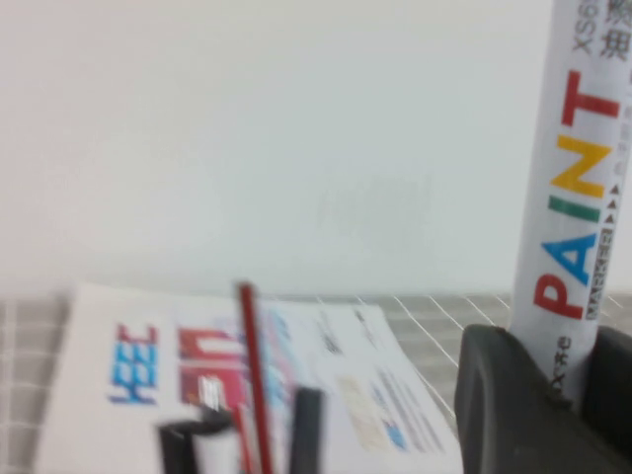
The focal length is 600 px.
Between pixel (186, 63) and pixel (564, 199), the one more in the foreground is pixel (564, 199).
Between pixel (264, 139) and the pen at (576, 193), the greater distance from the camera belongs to pixel (264, 139).
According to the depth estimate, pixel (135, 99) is 478 mm from the camera.
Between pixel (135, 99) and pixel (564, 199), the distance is 432 mm.
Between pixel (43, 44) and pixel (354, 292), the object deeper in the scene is pixel (354, 292).
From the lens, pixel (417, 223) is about 613 mm away.
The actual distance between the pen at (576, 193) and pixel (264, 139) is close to 440 mm.
